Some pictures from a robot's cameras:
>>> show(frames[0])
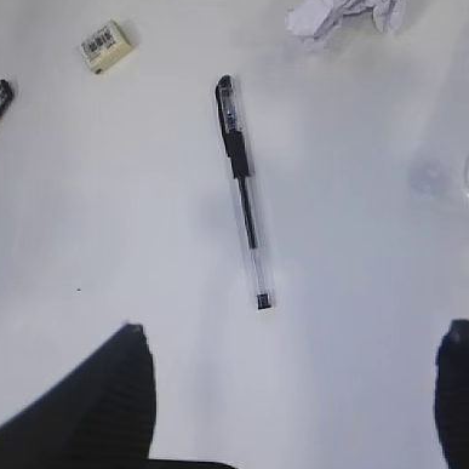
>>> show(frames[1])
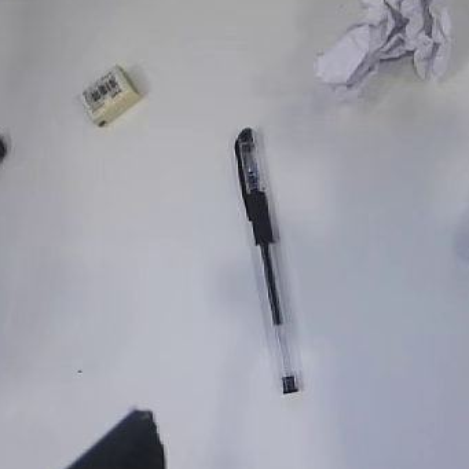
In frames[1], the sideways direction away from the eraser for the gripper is right.
